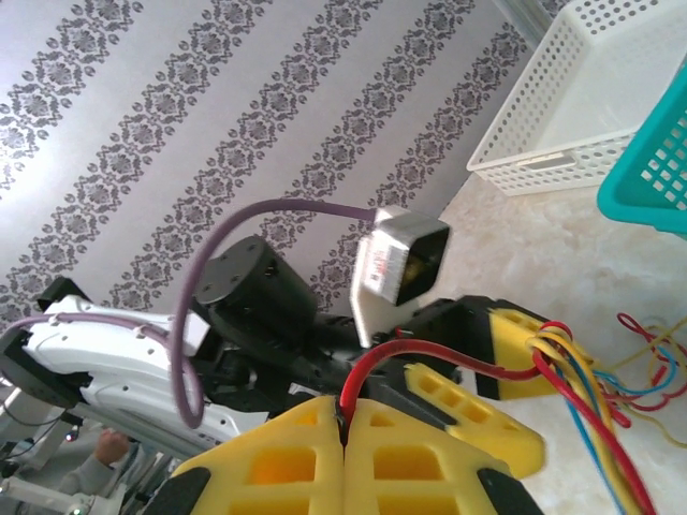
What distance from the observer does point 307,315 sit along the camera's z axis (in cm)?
27.4

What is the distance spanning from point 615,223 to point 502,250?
145 mm

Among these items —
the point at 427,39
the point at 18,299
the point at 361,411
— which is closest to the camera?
the point at 361,411

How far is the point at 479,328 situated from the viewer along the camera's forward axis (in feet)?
0.846

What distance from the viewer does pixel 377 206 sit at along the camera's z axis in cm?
79.7

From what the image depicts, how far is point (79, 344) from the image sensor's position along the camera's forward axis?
37.3 centimetres

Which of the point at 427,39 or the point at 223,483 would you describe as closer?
the point at 223,483

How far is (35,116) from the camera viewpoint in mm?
619

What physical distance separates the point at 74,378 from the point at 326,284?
1.491 ft

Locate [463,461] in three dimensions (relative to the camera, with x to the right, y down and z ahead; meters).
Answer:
(0.018, 0.031, 0.065)

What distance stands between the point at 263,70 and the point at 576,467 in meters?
0.677

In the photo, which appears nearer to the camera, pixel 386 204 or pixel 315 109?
pixel 315 109

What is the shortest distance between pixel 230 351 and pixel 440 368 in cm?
15.3

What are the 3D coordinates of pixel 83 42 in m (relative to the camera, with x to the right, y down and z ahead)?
(-0.384, -0.324, 0.615)

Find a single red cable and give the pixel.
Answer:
(386, 349)

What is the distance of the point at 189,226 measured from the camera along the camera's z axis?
0.714m

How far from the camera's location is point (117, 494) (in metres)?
1.205

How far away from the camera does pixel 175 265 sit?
2.365 ft
